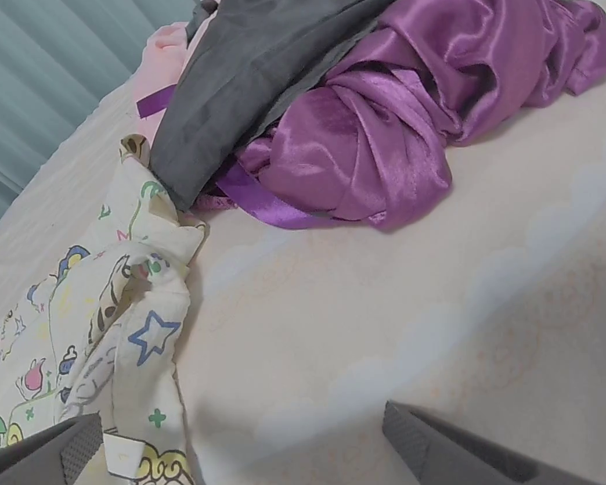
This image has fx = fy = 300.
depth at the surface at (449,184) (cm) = 11.4
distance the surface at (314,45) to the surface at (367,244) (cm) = 9.8
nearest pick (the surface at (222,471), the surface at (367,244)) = surface at (222,471)
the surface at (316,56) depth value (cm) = 13.7
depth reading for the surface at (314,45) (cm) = 13.4
